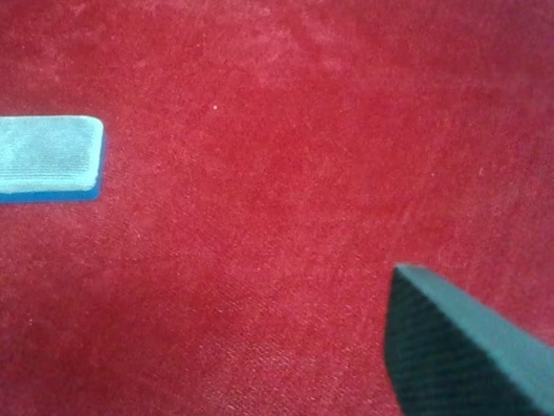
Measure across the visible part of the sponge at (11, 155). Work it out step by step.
Real size ~ 5.5 cm
Edges: (11, 117), (11, 203)
Size in the image = 203 - 117 = 86 px
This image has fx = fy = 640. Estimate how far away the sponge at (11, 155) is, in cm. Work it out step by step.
Depth = focal length * real size / size in the image = 640 * 5.5 / 86 = 40.9 cm
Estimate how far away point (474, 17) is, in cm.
45.9
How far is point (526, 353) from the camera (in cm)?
7.9
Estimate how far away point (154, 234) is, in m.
0.384
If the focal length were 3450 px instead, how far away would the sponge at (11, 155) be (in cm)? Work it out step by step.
Depth = focal length * real size / size in the image = 3450 * 5.5 / 86 = 220.6 cm
